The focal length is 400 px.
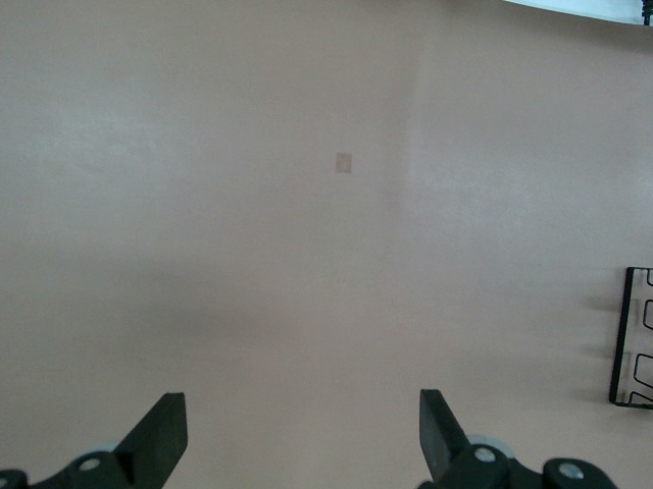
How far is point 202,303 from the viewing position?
2.050 ft

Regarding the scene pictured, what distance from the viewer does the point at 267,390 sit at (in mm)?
636

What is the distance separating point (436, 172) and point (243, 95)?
319 mm

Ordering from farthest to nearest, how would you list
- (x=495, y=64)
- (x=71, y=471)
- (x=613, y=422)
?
(x=613, y=422)
(x=495, y=64)
(x=71, y=471)

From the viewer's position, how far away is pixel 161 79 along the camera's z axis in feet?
1.968

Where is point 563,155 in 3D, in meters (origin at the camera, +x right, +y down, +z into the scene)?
(0.365, -0.146, 0.612)

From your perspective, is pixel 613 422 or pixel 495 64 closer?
pixel 495 64

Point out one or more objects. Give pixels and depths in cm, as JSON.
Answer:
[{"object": "holder", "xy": [633, 336], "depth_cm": 63.1}]

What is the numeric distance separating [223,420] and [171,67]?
56.1cm

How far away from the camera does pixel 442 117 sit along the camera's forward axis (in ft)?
1.991

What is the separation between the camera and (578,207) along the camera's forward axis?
24.32 inches

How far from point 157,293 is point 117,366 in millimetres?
136

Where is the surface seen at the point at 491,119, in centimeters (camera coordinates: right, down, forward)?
(25.0, -20.0, 60.8)

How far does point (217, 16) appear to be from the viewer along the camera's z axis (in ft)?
1.948

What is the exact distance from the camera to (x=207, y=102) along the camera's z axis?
0.603m

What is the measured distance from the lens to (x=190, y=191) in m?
0.612

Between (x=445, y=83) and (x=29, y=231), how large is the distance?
0.688 meters

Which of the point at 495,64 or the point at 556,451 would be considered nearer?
the point at 495,64
